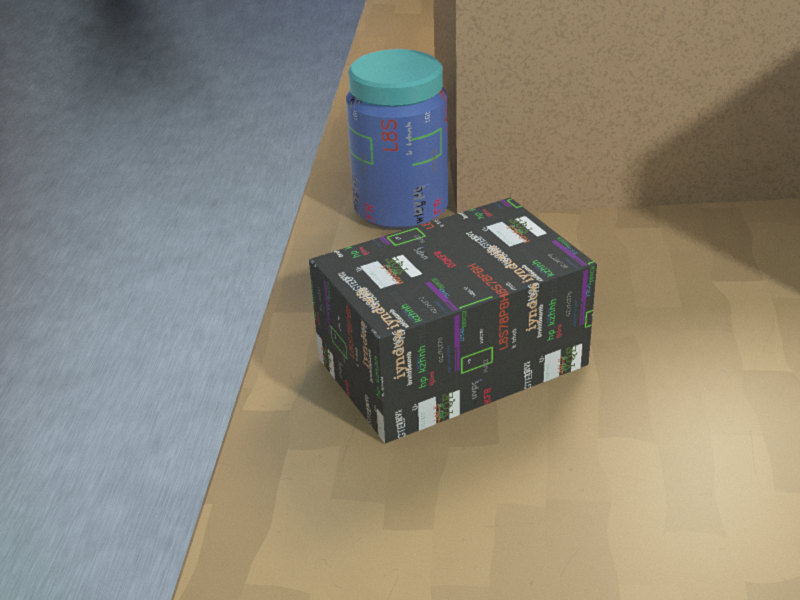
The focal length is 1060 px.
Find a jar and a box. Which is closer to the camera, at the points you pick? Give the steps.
Jar: at (398, 138), depth ≈ 64.7 cm
Box: at (451, 315), depth ≈ 50.0 cm
Compare the depths: 50.0 < 64.7
Closer: box
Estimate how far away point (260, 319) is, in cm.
176.7
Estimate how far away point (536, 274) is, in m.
0.524
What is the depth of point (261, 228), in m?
2.010
